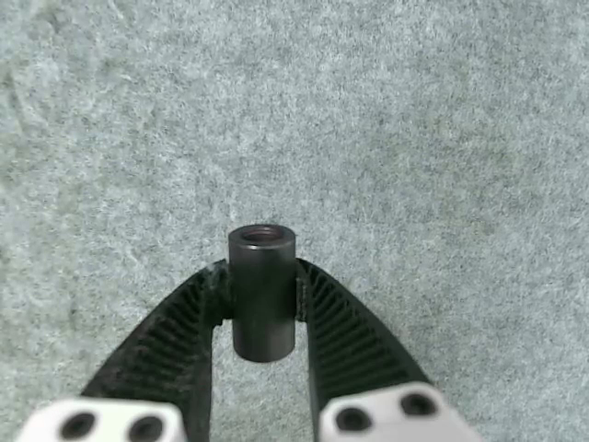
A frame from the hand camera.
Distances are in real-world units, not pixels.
Prompt: Could you work out the distance between the spot at (x=248, y=191) and the spot at (x=270, y=187)? Round it.
Response: 0.01 m

Prompt: Tell me the distance from the camera to the spot at (x=367, y=195).
A. 0.22 m
B. 0.33 m
Response: A

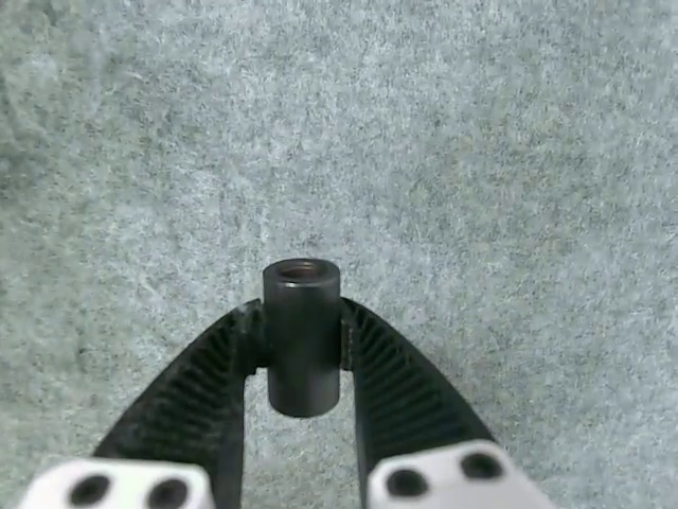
Prompt: Could you work out the distance between the spot at (x=540, y=222) and the spot at (x=334, y=185)?
A. 0.05 m
B. 0.10 m
Response: B

Prompt: Tell me the distance from the camera to the spot at (x=99, y=242).
A. 0.32 m
B. 0.53 m
C. 0.19 m
Response: C

